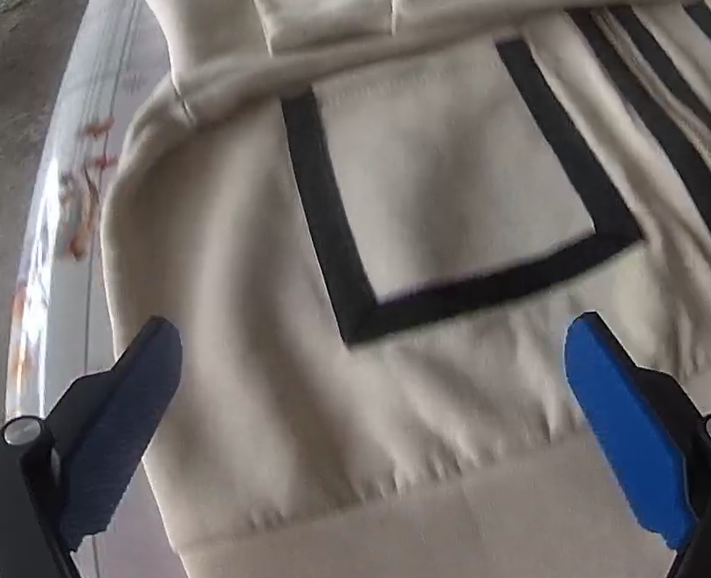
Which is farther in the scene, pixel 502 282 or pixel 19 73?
pixel 19 73

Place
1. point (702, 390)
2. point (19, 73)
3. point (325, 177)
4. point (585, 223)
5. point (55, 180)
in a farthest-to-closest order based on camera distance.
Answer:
point (19, 73), point (55, 180), point (325, 177), point (585, 223), point (702, 390)

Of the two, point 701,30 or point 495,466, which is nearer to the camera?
point 495,466

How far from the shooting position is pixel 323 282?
0.646 ft

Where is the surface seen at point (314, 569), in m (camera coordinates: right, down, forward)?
(-0.013, 0.090, 0.153)

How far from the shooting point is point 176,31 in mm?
248

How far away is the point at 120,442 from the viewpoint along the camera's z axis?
0.087m

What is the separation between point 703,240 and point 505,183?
84 mm

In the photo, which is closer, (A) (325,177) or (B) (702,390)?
(B) (702,390)

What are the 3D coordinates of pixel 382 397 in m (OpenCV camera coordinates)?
(0.008, 0.036, 0.175)

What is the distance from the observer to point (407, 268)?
19.1cm

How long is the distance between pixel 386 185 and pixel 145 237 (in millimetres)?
101

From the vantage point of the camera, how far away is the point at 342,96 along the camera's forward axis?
9.06 inches

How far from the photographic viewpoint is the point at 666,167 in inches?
7.57

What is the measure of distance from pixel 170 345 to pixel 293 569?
8.8cm

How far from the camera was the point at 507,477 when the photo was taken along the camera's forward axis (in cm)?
15.9

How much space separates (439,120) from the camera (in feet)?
0.713

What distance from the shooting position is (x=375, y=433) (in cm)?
17.1

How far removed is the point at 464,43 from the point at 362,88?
0.057 metres

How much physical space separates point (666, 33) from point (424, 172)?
164 mm

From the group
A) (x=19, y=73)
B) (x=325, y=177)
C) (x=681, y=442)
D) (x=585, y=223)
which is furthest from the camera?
(x=19, y=73)

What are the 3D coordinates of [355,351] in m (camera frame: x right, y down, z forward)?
(0.000, 0.022, 0.184)

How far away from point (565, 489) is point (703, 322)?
0.076 m
